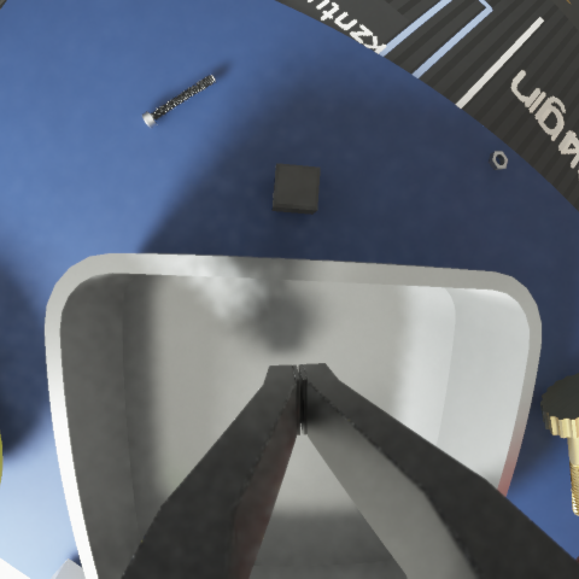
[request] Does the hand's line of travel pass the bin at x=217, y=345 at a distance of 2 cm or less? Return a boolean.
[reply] false
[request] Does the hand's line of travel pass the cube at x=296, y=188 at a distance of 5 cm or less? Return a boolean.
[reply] false
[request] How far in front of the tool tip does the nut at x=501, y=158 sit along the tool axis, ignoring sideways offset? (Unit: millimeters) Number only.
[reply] 54
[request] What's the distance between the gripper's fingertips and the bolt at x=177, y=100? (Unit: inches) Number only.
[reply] 5.8
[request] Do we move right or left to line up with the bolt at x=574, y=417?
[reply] right
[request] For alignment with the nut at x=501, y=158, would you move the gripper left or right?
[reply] right
